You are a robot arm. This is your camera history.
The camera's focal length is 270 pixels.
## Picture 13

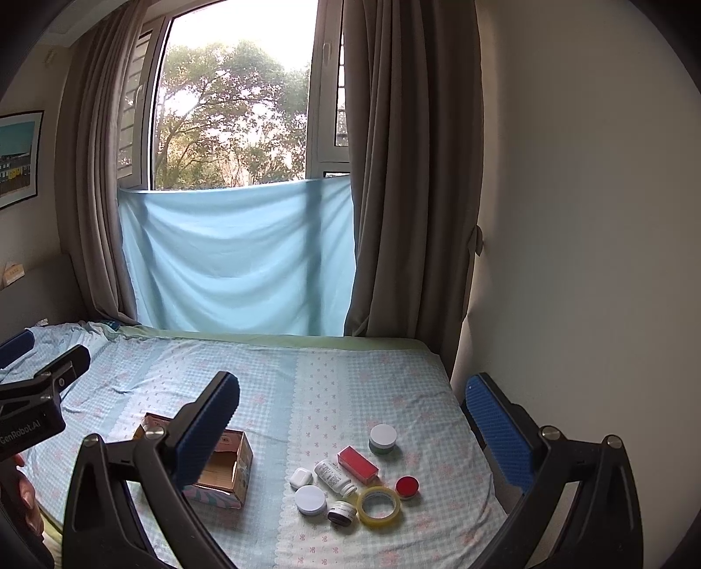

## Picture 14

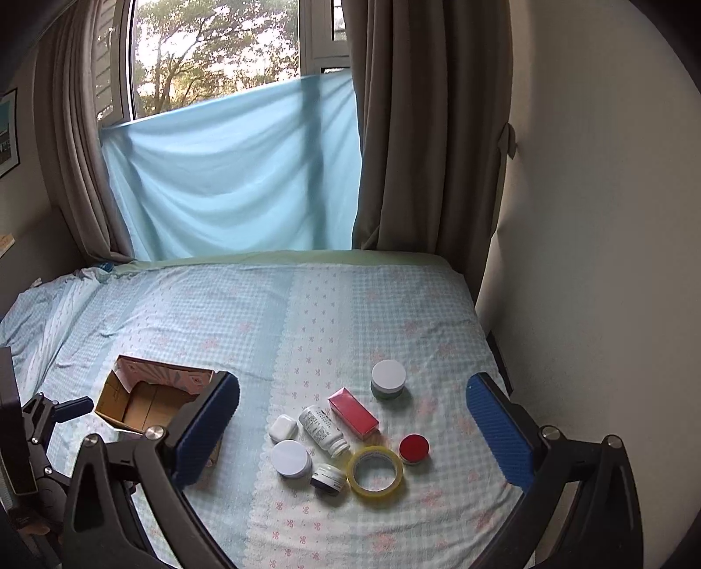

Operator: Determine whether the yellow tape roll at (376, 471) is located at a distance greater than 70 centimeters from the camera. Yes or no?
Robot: No.
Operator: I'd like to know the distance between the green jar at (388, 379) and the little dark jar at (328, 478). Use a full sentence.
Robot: As the crow flies, the green jar at (388, 379) to the little dark jar at (328, 478) is 20.6 centimeters.
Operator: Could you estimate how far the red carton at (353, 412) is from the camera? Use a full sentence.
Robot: The distance from the camera to the red carton at (353, 412) is 43.2 centimeters.
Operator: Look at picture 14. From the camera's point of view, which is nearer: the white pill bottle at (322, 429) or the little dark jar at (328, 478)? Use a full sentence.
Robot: Of the white pill bottle at (322, 429) and the little dark jar at (328, 478), nearest the camera position is the little dark jar.
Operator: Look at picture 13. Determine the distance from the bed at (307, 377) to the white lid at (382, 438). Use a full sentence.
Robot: distance from the bed at (307, 377) to the white lid at (382, 438) is roughly 33.6 centimeters
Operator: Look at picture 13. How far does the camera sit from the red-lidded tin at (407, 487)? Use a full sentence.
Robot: The distance from the camera to the red-lidded tin at (407, 487) is 45.4 centimeters.
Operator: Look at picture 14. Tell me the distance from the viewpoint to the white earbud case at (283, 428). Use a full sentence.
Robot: The depth of the white earbud case at (283, 428) is 43.3 centimeters.
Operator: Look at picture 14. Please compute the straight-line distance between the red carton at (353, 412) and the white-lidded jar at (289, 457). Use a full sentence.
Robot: distance from the red carton at (353, 412) to the white-lidded jar at (289, 457) is roughly 13.4 centimeters
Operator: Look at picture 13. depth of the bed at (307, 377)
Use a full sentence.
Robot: In camera coordinates, the bed at (307, 377) has a depth of 81.2 centimeters.
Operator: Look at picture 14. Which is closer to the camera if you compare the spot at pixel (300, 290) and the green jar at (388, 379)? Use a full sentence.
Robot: Comparing the spot at pixel (300, 290) with the green jar at (388, 379), the nearer to the camera is the green jar at (388, 379).
